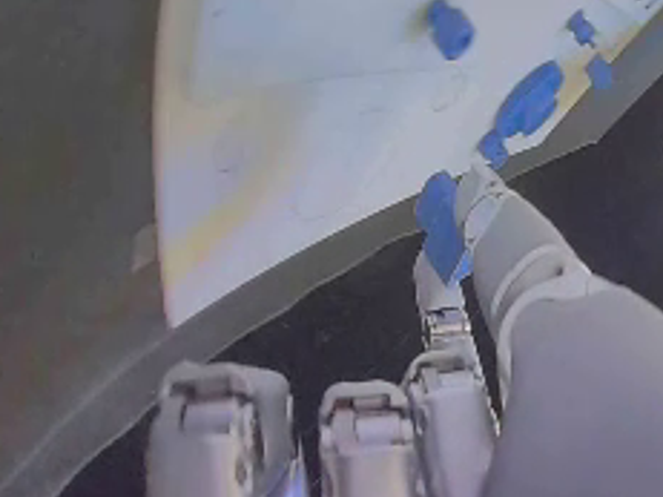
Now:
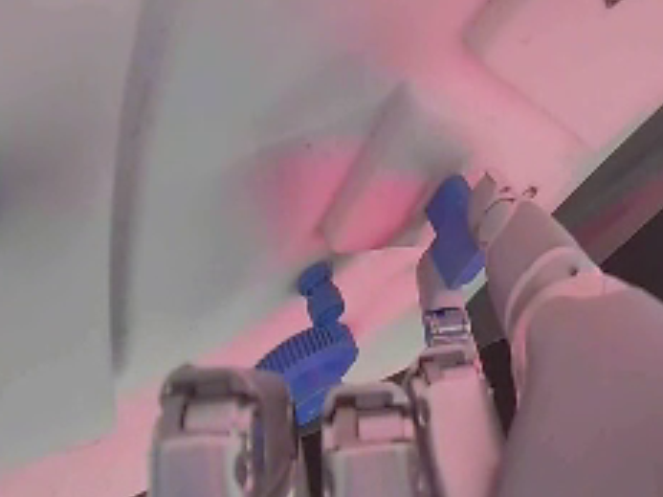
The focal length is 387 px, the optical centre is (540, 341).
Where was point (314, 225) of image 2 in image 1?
out of view
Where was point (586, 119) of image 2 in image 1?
out of view
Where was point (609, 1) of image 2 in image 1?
out of view
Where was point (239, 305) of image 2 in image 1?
[549, 23]
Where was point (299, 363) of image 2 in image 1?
[545, 78]
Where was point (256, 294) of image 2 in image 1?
[556, 18]
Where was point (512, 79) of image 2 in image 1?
out of view
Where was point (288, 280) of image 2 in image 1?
[568, 15]
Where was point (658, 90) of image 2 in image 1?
out of view
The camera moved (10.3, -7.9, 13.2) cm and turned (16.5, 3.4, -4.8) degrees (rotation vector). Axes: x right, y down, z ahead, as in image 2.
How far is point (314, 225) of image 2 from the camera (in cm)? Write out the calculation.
Same point in image 1: out of view, so can't triangulate
Depth ≈ 10.7 cm
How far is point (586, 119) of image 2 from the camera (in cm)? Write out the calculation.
Same point in image 1: out of view, so can't triangulate
Depth ≈ 15.6 cm
